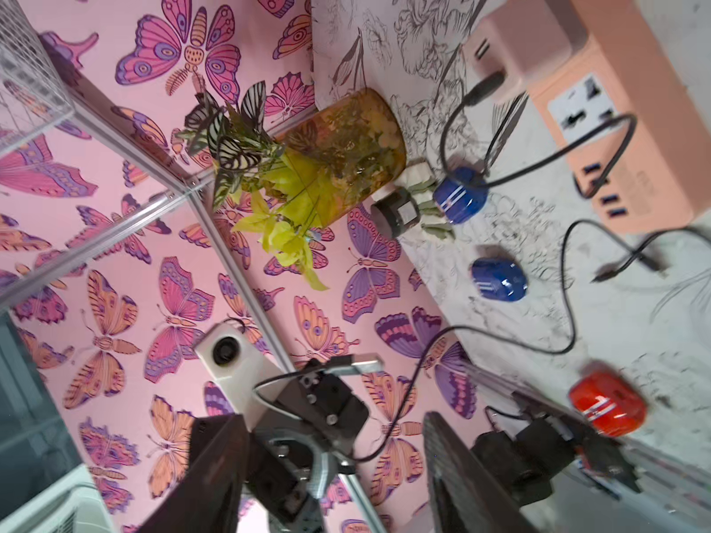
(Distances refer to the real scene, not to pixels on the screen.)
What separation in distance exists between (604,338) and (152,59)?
68.9 centimetres

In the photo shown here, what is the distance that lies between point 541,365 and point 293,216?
0.416 m

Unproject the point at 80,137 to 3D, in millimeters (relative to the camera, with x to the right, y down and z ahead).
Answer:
(-475, -207, 478)

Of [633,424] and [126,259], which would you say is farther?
[126,259]

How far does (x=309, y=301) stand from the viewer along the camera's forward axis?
31.29 inches

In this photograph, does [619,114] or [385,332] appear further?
[385,332]

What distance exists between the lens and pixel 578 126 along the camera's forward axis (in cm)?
19.8

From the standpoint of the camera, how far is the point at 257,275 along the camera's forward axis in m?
0.787

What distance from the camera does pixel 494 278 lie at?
0.385m

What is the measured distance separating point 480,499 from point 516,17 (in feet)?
0.651

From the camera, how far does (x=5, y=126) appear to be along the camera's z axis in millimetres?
394

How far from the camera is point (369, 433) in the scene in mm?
789

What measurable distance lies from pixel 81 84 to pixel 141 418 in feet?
2.332

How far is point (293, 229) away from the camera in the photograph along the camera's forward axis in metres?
0.438

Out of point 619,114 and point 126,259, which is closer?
point 619,114

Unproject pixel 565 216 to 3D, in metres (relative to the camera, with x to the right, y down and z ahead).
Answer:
(0.186, -0.042, 0.283)

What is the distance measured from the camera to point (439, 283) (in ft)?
2.120
